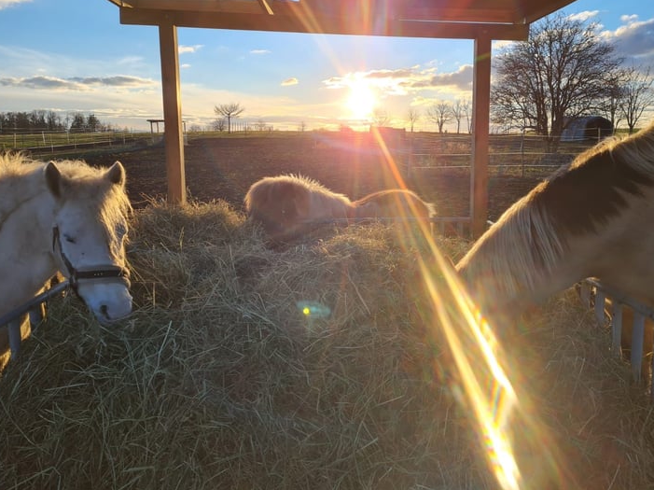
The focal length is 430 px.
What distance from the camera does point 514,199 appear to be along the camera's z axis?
10620 mm

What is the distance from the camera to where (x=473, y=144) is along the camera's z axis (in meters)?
4.40

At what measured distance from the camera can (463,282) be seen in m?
2.11

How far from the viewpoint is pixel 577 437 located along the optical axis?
1756mm

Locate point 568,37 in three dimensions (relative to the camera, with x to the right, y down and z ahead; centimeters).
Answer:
(1234, -1057, 2142)

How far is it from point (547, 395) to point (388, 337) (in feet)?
2.42

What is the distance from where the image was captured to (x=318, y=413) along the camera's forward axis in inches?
67.7

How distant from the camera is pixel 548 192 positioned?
209 centimetres

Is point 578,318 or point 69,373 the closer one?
point 69,373

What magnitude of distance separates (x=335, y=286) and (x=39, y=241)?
147cm

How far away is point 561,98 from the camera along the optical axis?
22.3m

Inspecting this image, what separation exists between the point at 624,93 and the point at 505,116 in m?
5.53

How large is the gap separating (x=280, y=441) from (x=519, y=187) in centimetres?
1311

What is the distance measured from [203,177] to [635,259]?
1318cm

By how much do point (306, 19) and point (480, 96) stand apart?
1.90 meters

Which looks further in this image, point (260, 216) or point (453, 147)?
point (453, 147)

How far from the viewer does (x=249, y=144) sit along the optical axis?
29.3 m

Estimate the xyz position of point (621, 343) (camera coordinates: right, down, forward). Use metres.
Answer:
(1.70, 0.57, 2.45)

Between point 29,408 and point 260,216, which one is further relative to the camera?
point 260,216

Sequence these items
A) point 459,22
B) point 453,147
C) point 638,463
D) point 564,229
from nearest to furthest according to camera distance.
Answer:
point 638,463
point 564,229
point 459,22
point 453,147

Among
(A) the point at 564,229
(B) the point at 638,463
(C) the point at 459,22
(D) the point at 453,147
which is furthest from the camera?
(D) the point at 453,147

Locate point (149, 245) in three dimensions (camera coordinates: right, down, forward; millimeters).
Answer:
(-1204, 0, 2912)

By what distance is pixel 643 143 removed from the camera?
2047 mm
